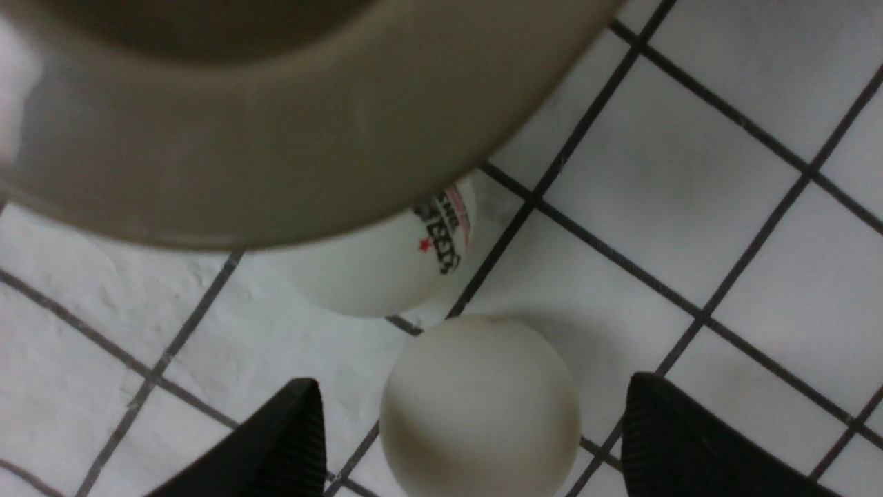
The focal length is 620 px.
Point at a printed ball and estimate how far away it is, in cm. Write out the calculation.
Position in the image: (387, 276)
Edges: (307, 298), (471, 229)
Size in pixels = √((471 - 307)² + (298 - 229)²) = 178 px
Physical size ≈ 3.4 cm
Depth = focal length × physical size / size in pixels = 620 × 3.4 / 178 = 11.8 cm
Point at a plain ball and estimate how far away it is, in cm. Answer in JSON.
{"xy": [480, 408], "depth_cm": 11.6}
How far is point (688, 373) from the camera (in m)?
0.151
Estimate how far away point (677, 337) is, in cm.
14.9
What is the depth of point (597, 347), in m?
0.149
